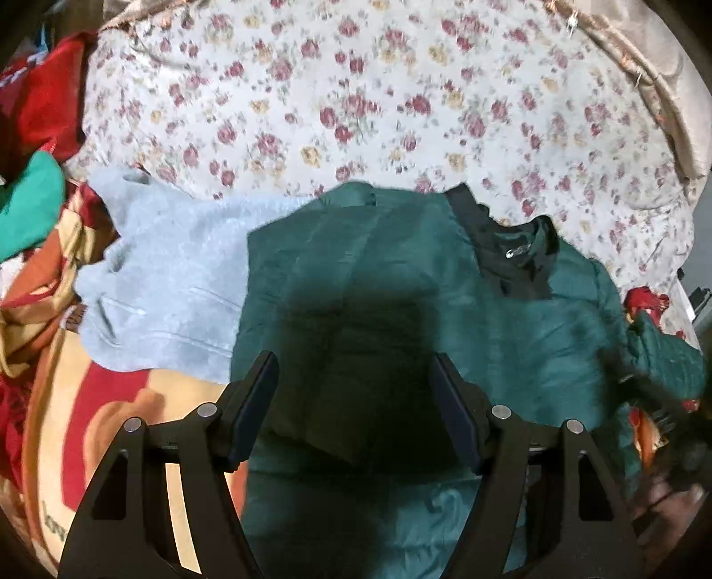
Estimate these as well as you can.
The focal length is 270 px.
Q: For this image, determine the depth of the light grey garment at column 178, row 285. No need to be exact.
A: 0.21 m
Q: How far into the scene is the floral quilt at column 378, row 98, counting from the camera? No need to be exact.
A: 0.26 m
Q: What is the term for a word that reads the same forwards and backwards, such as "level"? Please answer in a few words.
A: A palindrome
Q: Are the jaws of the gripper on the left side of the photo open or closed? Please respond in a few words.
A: They are open.
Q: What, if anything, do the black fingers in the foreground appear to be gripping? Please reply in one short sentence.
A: The black fingers do not appear to be gripping anything.
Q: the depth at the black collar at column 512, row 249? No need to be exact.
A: 0.26 m
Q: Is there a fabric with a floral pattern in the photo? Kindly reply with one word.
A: Yes
